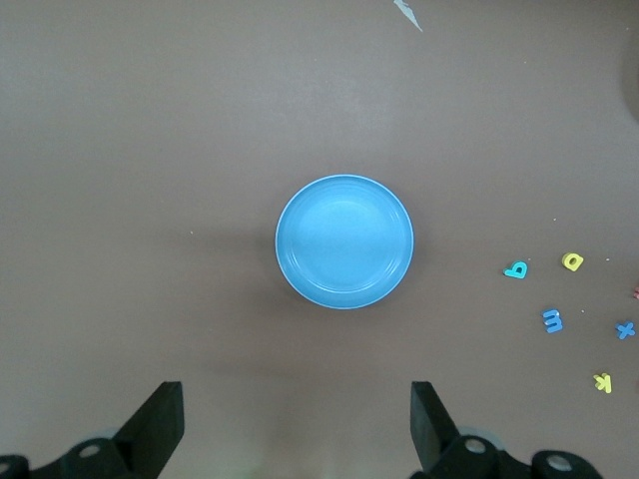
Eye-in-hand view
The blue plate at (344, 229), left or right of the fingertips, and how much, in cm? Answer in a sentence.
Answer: The lateral offset of the blue plate at (344, 229) from the gripper fingertips is 4.2 centimeters to the right.
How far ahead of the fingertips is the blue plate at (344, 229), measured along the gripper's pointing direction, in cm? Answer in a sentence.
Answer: Ignoring sideways offset, the blue plate at (344, 229) is ahead of the fingertips along the approach axis by 40.6 centimeters.
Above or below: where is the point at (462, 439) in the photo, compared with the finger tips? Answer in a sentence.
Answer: The point at (462, 439) appears below the finger tips in the photo.
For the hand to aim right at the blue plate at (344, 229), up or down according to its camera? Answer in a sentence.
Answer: Seen from the hand camera, aiming at the blue plate at (344, 229) calls for a shift up.
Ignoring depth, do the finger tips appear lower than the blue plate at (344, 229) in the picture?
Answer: Yes.
